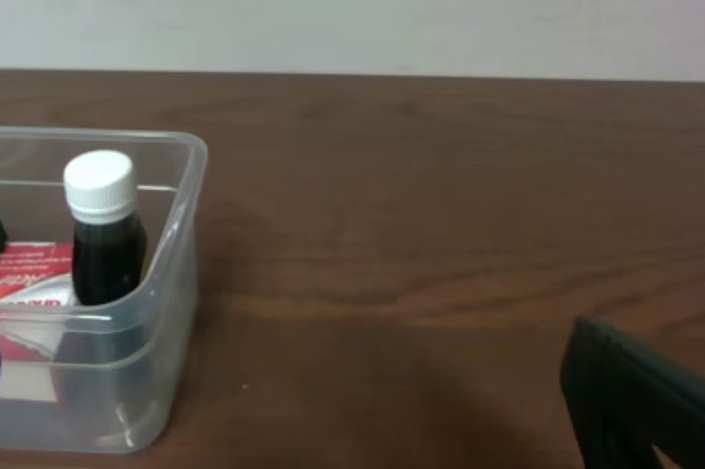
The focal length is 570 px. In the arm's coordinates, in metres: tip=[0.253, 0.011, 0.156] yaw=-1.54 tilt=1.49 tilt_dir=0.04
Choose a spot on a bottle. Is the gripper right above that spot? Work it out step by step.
Bottle: pixel (104, 241)
Spot straight below the gripper: below the picture
Gap right in the picture ~ -0.079 m
Gap up in the picture ~ 0.126 m
Picture right, in the arm's axes = (cos(yaw), sin(yaw)) = (cos(-1.54), sin(-1.54)) = (0.031, -1.000)
Picture up, in the arm's axes = (-sin(yaw), cos(yaw)) = (1.000, 0.031)
Move = gap right * picture right + gap up * picture up = -0.079 * (0.031, -1.000) + 0.126 * (1.000, 0.031) = (0.124, 0.083) m
Goal = tip + move = (0.253, 0.011) + (0.124, 0.083) = (0.377, 0.094) m
Length of the move = sqrt(0.124**2 + 0.083**2) = 0.149 m
Lined up (within 0.02 m)? 0.149 >= 0.02, so no
